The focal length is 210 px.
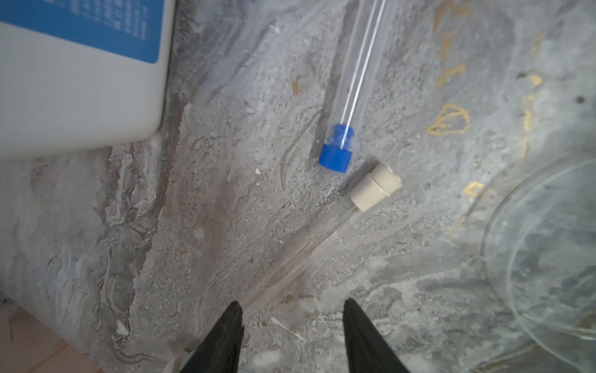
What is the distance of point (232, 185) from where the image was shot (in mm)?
140

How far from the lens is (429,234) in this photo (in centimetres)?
11.1

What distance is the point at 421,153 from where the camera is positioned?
0.103m

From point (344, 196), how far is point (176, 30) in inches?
5.31

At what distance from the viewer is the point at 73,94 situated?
0.087m

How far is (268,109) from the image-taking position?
12.0 centimetres

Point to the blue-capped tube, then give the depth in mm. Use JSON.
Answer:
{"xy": [335, 154], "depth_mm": 102}

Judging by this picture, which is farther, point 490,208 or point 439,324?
point 439,324

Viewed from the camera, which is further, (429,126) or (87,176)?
(87,176)

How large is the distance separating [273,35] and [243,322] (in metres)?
0.189

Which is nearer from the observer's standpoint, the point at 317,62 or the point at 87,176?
the point at 317,62

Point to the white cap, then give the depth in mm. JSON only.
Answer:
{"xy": [376, 187], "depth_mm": 106}

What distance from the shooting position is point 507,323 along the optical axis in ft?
0.364

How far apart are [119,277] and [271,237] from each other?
0.588 feet

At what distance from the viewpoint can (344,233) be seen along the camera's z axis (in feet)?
0.411

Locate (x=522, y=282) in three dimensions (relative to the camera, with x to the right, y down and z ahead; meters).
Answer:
(0.115, 0.042, 0.104)

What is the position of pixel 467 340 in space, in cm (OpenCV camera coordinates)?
(10.1, 7.9, 12.0)

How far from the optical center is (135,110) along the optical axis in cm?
11.5

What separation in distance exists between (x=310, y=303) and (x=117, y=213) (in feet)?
0.588
